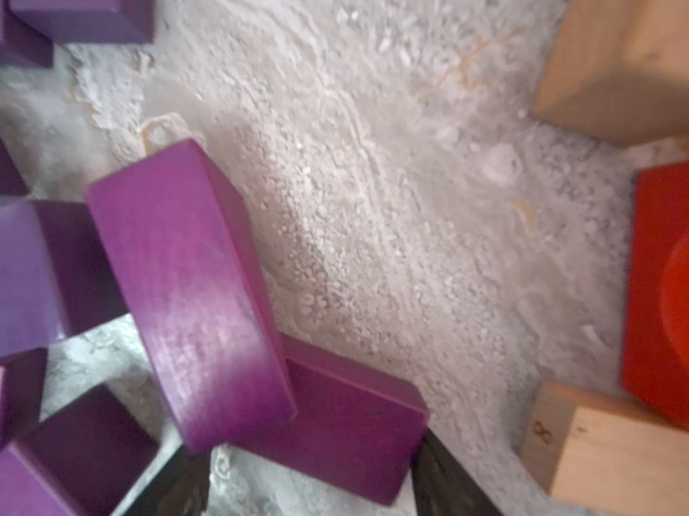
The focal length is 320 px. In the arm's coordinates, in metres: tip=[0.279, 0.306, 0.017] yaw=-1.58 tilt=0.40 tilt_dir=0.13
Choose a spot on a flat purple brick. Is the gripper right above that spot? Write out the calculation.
Flat purple brick: at (343, 427)
Spot straight below the gripper: (308, 445)
Error right in the picture: about 0.010 m
Error up in the picture: about 0.010 m
Picture right, in the arm's axes = (cos(yaw), sin(yaw)) = (cos(-1.58), sin(-1.58)) = (-0.009, -1.000)
Picture up, in the arm's axes = (-sin(yaw), cos(yaw)) = (1.000, -0.009)
Move = error right * picture right + error up * picture up = 0.010 * (-0.009, -1.000) + 0.010 * (1.000, -0.009) = (0.010, -0.010) m
Goal = tip + move = (0.279, 0.306) + (0.010, -0.010) = (0.289, 0.296) m
Length of the move = sqrt(0.010^2 + (-0.010)^2) = 0.014 m
Lined up (within 0.02 m)? 0.014 < 0.02, so yes
